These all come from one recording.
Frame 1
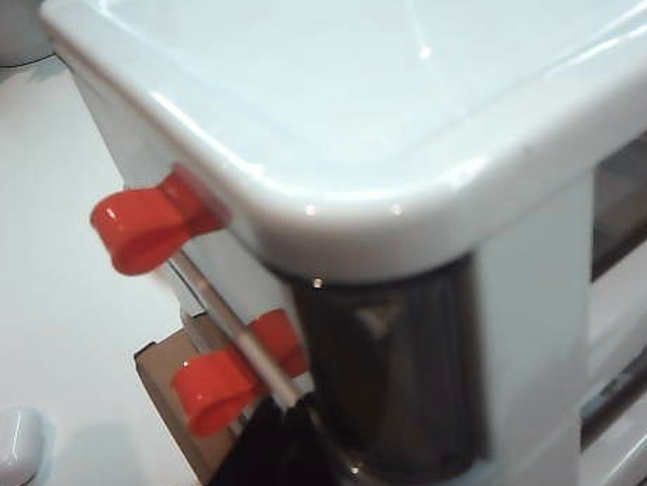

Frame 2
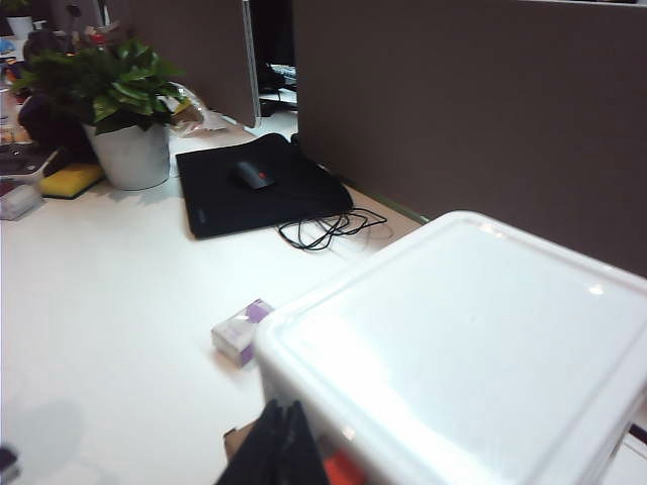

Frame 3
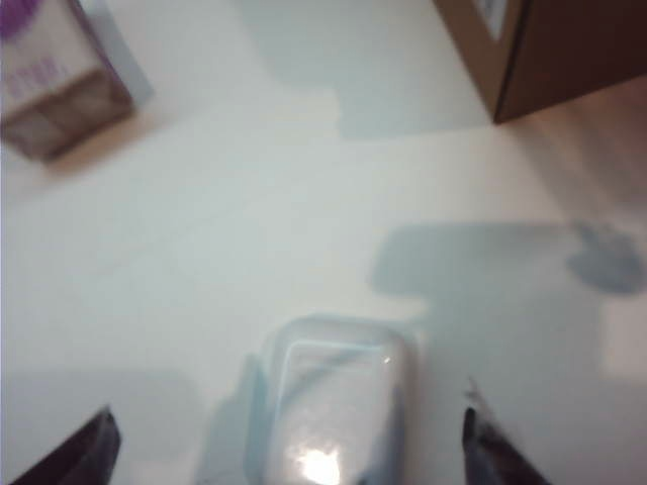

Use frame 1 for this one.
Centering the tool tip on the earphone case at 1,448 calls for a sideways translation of 17 centimeters to the left.
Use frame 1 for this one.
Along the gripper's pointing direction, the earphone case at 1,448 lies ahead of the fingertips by 14 centimeters.
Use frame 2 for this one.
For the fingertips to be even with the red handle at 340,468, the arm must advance 4 centimeters.
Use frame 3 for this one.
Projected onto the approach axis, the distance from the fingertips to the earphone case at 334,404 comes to 3 centimeters.
